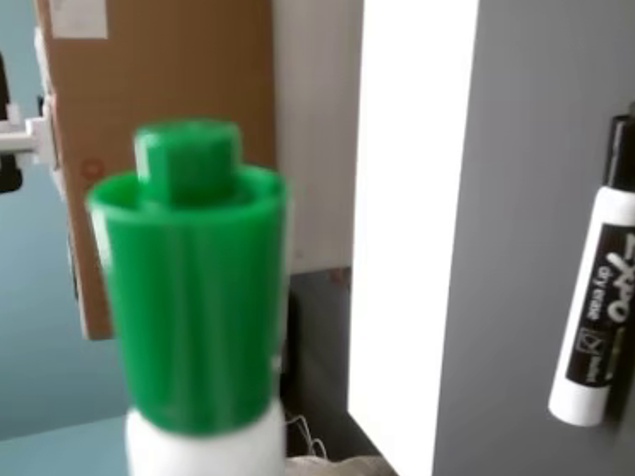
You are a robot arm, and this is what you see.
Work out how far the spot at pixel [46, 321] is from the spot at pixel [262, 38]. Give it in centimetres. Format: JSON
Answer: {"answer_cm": 189.3}
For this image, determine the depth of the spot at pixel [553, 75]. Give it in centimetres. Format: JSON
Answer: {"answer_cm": 27.0}
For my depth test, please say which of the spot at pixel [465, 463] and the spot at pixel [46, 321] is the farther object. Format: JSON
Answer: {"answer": "spot at pixel [46, 321]"}
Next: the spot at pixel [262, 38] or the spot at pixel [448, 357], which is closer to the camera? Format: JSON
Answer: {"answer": "spot at pixel [448, 357]"}
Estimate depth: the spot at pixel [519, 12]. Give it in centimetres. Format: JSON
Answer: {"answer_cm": 28.5}
